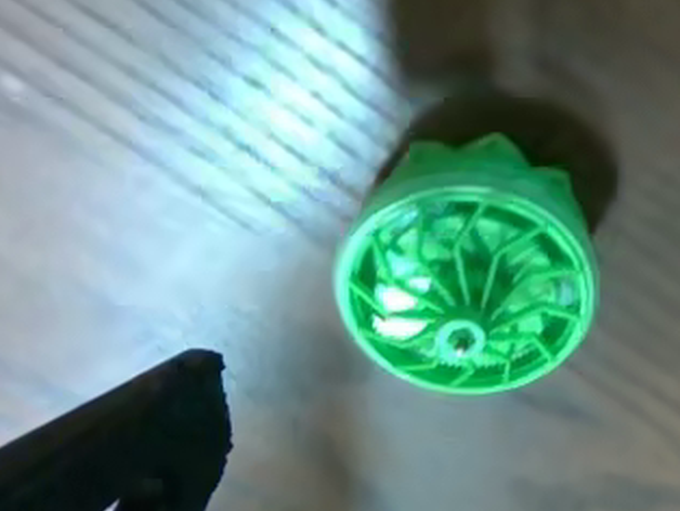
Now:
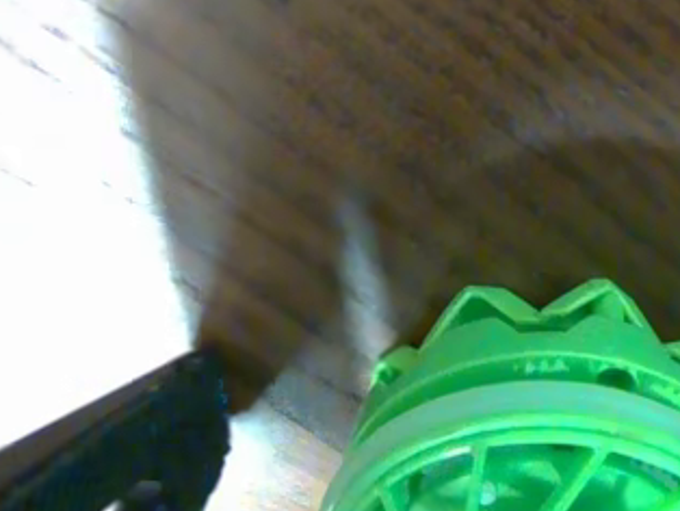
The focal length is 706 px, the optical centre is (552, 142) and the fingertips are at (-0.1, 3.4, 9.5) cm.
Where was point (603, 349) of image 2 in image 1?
[490, 160]
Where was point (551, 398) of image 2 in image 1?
[457, 179]
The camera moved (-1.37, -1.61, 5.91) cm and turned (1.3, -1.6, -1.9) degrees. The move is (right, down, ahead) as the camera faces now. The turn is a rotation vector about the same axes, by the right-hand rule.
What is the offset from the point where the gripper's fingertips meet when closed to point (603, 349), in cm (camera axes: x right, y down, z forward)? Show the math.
Match in image 1: (490, 160)
Lens distortion: small
Corrected for the turn = (490, 160) rotated by (-1.3, 1.6, 1.9) degrees = (509, 174)
Parallax in y = 174 − 349 = -175 px
Pixels from centre = 174 − 142 = 32 px
Depth = (focal length × move down − pixels from centre × move ahead) / parallax = (706 × (-1.61) − 32 × 5.91) / (-175) = (-1136.66 − 189.12) / (-175) = -1325.78 / (-175) = 7.6 cm
Right of the camera = (x − centre x) × depth / focal length = (603 − 552) × 7.6 / 706 = 0.5 cm
Down from the camera = (y − centre y) × depth / focal length = (349 − 142) × 7.6 / 706 = 2.2 cm
Offset = (right, down, depth) − fingertips = (0.5, 2.2, 7.6) − (-0.1, 3.4, 9.5) = (0.6, -1.2, -1.9) cm
If I closed now, would that point be between the fingertips? no
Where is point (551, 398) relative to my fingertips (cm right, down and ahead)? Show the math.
Match in image 1: (457, 179)
Lens distortion: small
Corrected for the turn = (457, 179) rotated by (-1.3, 1.6, 1.9) degrees = (475, 192)
Parallax in y = 192 − 398 = -206 px
Pixels from centre = 192 − 142 = 50 px
Depth = (focal length × move down − pixels from centre × move ahead) / parallax = (706 × (-1.61) − 50 × 5.91) / (-206) = (-1136.66 − 295.5) / (-206) = -1432.16 / (-206) = 7.0 cm
Right of the camera = (x − centre x) × depth / focal length = (551 − 552) × 7.0 / 706 = 0.0 cm
Down from the camera = (y − centre y) × depth / focal length = (398 − 142) × 7.0 / 706 = 2.5 cm
Offset = (right, down, depth) − fingertips = (0.0, 2.5, 7.0) − (-0.1, 3.4, 9.5) = (0.1, -0.9, -2.5) cm
If I closed now, would that point be between the fingertips? no
